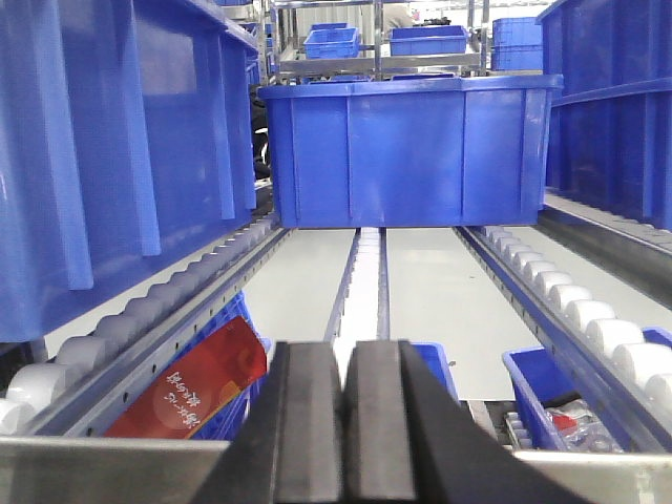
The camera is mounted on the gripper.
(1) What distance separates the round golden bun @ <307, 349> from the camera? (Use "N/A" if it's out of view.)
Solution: N/A
